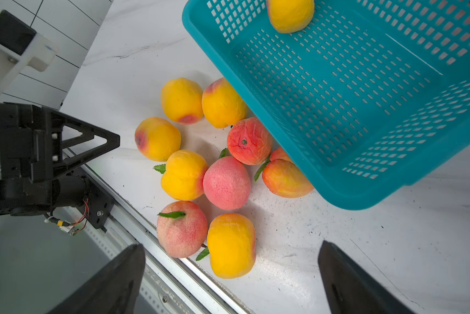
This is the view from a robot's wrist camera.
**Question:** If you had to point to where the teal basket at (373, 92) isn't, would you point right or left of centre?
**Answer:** left

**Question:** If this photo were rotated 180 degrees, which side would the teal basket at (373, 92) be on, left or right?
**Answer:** left

